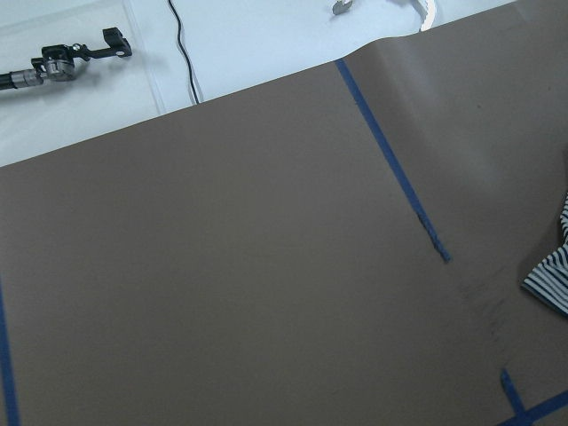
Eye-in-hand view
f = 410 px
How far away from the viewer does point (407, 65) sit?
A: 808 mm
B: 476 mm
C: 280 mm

B

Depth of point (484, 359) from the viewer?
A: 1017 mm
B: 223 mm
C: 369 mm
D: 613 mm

C

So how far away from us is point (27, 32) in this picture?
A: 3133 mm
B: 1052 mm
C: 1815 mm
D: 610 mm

D

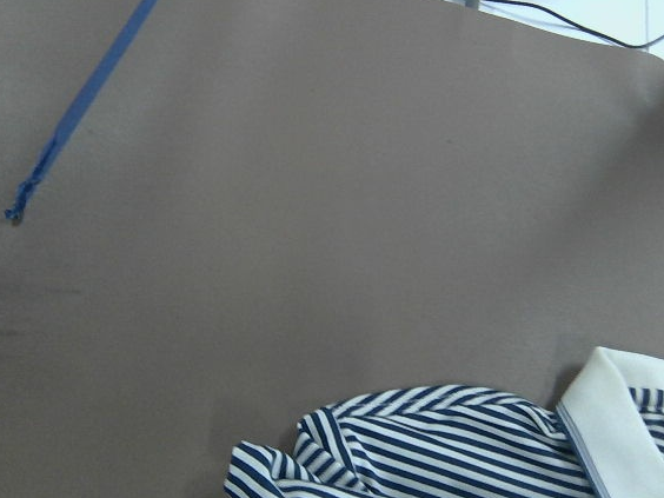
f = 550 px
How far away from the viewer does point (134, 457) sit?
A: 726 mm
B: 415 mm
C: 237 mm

C

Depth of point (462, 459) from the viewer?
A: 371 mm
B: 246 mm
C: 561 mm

B

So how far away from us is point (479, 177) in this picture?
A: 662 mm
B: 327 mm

B

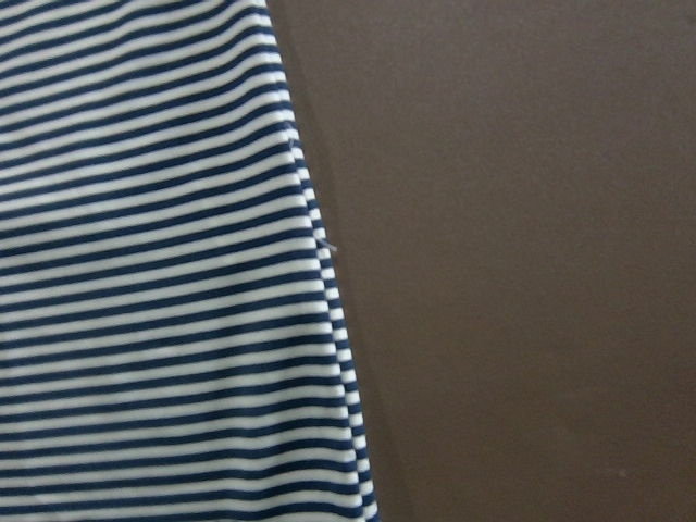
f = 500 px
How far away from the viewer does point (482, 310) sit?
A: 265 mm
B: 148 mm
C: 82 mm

B

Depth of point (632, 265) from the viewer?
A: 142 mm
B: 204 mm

A

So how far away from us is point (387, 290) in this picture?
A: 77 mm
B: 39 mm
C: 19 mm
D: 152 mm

D

